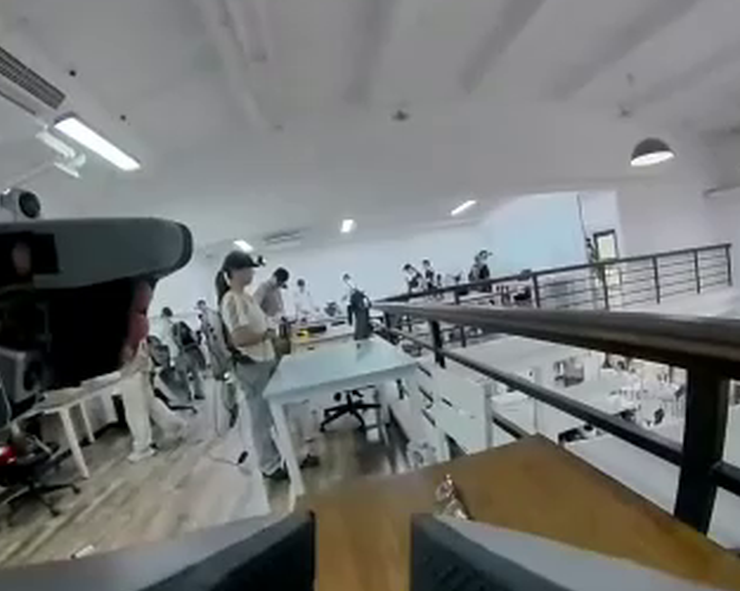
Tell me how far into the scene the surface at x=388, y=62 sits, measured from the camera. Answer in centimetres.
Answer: 378.7cm
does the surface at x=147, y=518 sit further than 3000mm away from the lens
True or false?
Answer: False
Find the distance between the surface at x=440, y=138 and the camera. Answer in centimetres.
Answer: 483.1cm
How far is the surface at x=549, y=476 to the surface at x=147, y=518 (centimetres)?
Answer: 254.8cm
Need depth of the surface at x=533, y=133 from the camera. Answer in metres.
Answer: 4.955m
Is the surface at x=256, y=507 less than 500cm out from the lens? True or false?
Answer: True
